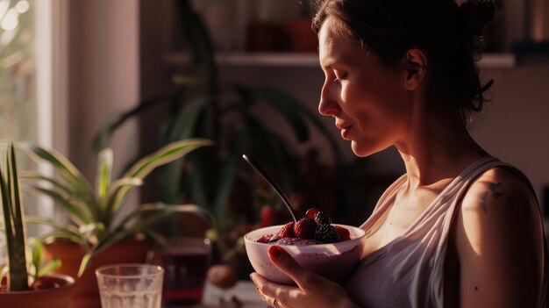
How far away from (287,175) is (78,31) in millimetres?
752

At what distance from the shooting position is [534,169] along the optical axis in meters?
3.20

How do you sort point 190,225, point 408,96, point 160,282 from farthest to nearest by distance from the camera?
point 190,225
point 160,282
point 408,96

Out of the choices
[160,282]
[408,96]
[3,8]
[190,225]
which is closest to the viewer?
[408,96]

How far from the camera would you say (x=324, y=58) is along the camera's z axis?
43.6 inches

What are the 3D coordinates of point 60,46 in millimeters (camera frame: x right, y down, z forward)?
(-610, -307, 2318)

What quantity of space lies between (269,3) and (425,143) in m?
2.05

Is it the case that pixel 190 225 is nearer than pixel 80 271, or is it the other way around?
pixel 80 271

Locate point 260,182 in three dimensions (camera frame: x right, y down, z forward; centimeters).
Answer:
(-4, 9, 264)

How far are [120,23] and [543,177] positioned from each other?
1765 mm

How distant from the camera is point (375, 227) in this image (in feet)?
4.17

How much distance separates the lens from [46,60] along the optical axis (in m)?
2.28

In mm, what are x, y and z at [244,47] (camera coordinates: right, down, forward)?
(-110, -386, 2967)

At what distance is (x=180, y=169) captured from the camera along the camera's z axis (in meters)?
2.39

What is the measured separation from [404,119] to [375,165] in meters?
2.28

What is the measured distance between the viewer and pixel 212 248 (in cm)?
206

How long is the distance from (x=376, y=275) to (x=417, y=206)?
13cm

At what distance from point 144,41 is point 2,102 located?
590 millimetres

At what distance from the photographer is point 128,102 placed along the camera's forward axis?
247 cm

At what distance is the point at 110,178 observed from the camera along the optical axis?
2.47 m

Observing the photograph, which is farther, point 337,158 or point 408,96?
point 337,158

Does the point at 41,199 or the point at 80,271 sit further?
the point at 41,199

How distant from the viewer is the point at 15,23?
212cm
